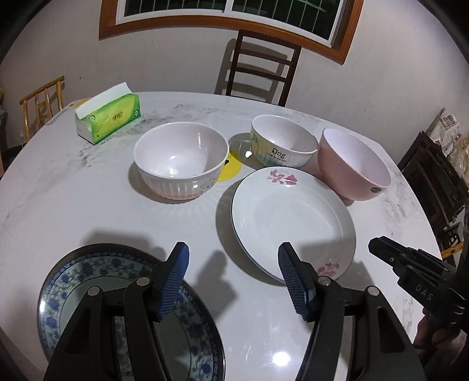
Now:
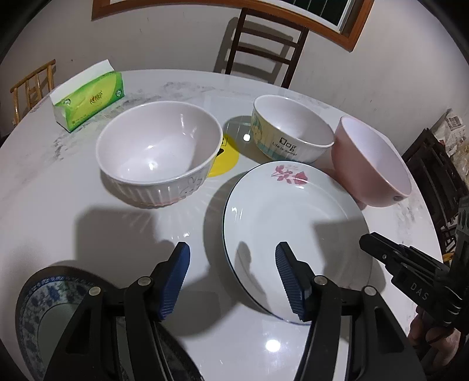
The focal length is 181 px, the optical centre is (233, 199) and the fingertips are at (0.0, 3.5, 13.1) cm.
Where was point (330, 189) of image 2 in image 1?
[317, 188]
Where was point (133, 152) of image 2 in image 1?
[160, 160]
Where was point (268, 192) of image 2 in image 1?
[265, 191]
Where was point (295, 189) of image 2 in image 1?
[287, 189]
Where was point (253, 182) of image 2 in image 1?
[253, 183]
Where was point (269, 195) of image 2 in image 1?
[266, 194]
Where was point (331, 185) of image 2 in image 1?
[318, 185]
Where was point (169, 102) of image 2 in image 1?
[187, 123]
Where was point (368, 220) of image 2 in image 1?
[355, 214]
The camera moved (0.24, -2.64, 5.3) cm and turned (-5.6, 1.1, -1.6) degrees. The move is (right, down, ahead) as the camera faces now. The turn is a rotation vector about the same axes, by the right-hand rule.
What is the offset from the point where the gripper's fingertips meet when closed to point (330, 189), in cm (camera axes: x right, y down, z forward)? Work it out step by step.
Match in image 1: (317, 188)
Lens distortion: too large to triangulate
Depth: about 20.0 cm
Right of the camera: about 12.0 cm
Down from the camera: about -1.2 cm
From the fingertips = (right, down, depth) - fingertips = (12.0, -1.2, 20.0) - (0.0, 3.5, 13.1) = (12.0, -4.7, 6.9) cm
Is that point where the fingertips would close? no
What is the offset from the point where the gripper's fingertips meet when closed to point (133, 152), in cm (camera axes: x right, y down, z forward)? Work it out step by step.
Match in image 1: (160, 160)
Lens distortion: too large to triangulate
Depth: about 17.2 cm
Right of the camera: about -11.0 cm
Down from the camera: about -5.2 cm
From the fingertips = (right, down, depth) - fingertips = (-11.0, -5.2, 17.2) - (0.0, 3.5, 13.1) = (-11.0, -8.7, 4.1) cm
Is that point where the fingertips would close? no
